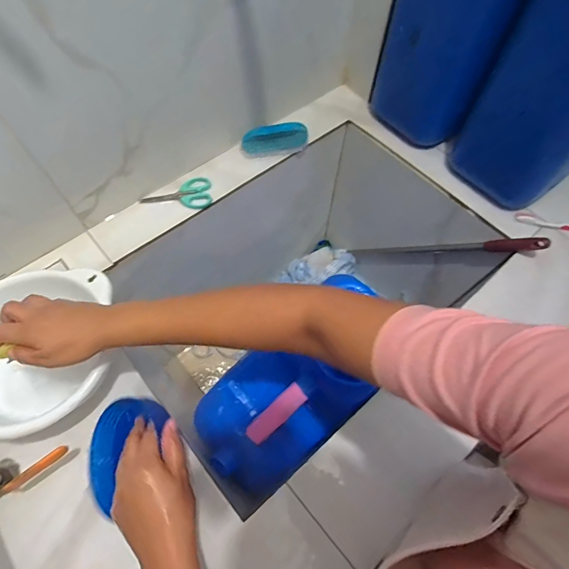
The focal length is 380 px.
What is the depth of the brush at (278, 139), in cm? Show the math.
Edge pixels: (241, 145), (308, 134)
Physical size across the view ≈ 12.7 cm
Size in pixels = √((308 − 241)² + (145 − 134)²) = 68 px
Depth = focal length × physical size / size in pixels = 380 × 12.7 / 68 = 71.0 cm
